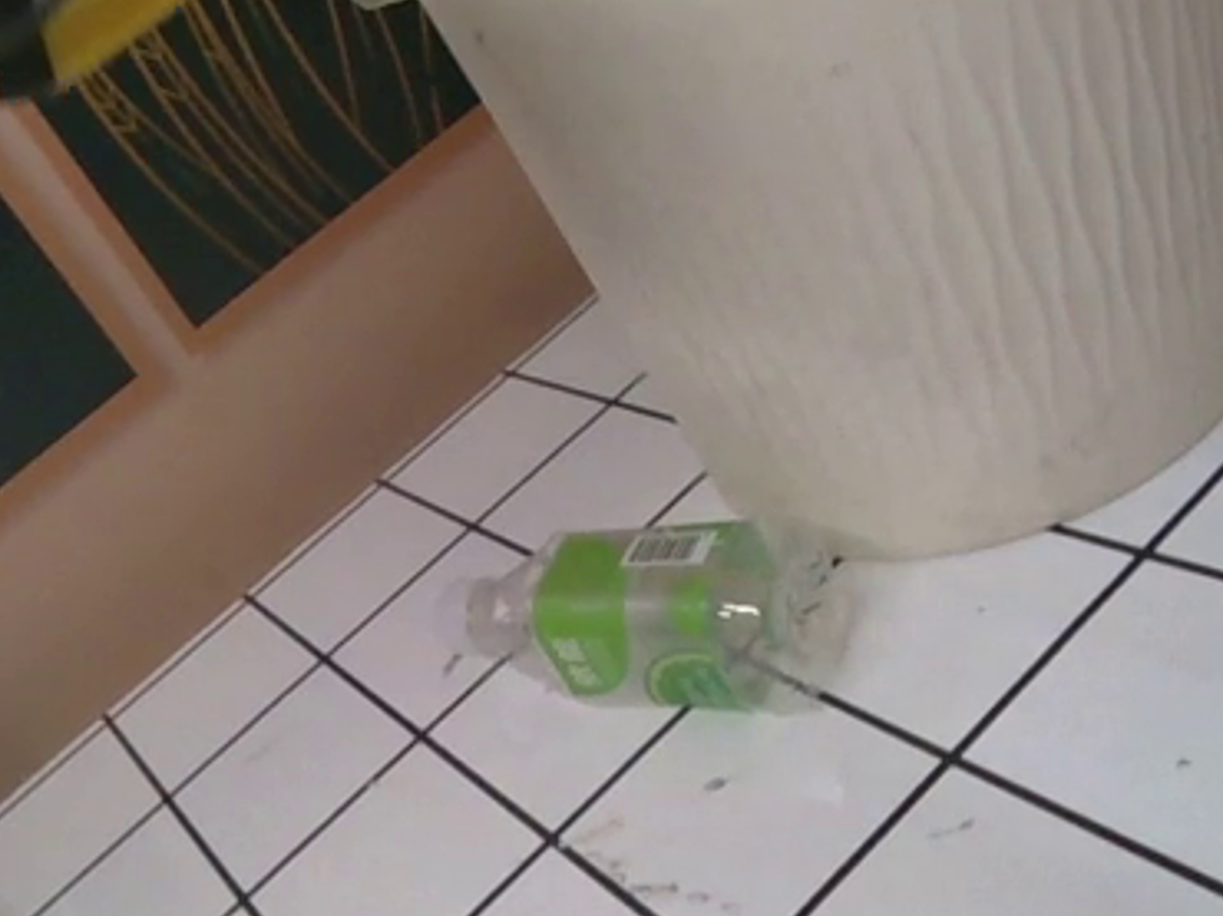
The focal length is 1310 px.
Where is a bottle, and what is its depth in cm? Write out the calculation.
Pixel: (699, 613)
Endpoints: (642, 530), (642, 702)
Apparent span = 702 - 530 = 172 px
Real span ~ 6.3 cm
Distance from the camera = focal length * real span / apparent span = 1310 * 6.3 / 172 = 48.0 cm
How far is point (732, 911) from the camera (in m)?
0.41
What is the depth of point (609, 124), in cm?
39.4
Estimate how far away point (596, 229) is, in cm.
45.2
